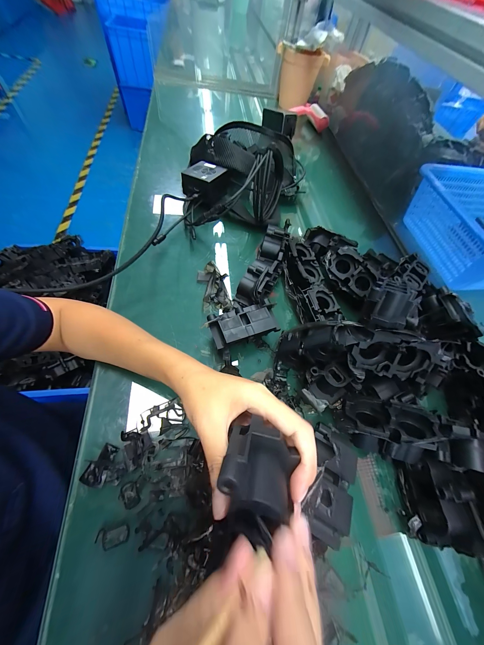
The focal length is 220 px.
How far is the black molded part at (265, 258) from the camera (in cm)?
39.9
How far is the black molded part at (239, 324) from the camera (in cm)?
33.4
